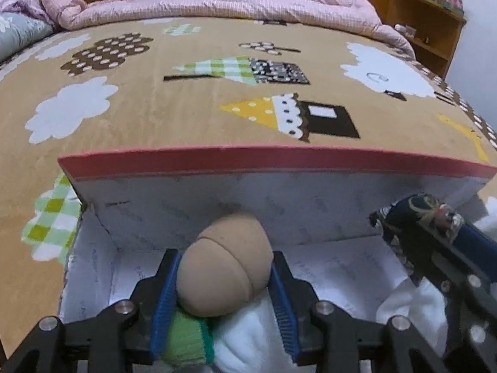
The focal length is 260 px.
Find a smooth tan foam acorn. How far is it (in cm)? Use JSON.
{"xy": [224, 269], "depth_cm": 10.2}
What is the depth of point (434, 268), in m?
0.08
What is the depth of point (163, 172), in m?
0.11
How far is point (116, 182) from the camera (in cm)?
11.4
